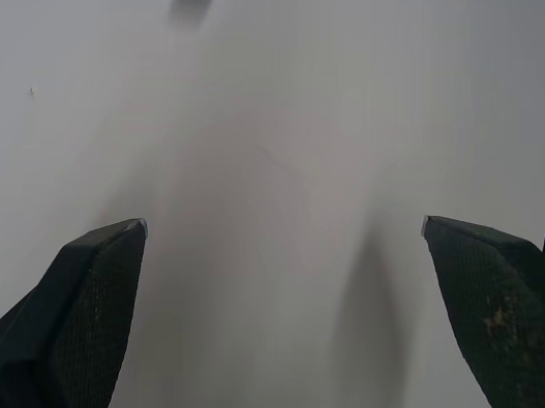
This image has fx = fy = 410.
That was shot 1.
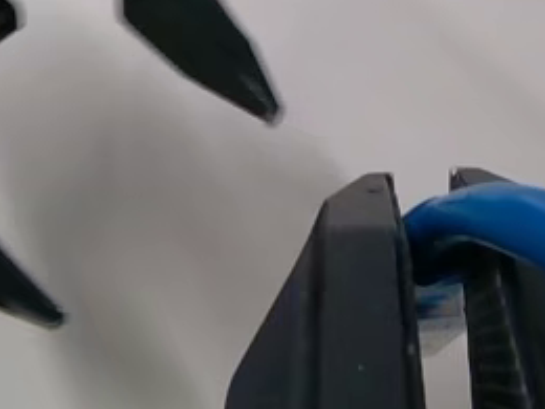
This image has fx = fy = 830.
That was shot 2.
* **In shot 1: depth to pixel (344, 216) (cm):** 13
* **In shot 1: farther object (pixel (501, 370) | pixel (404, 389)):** pixel (404, 389)
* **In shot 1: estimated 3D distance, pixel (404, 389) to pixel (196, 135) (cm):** 10
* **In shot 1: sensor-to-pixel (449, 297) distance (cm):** 9
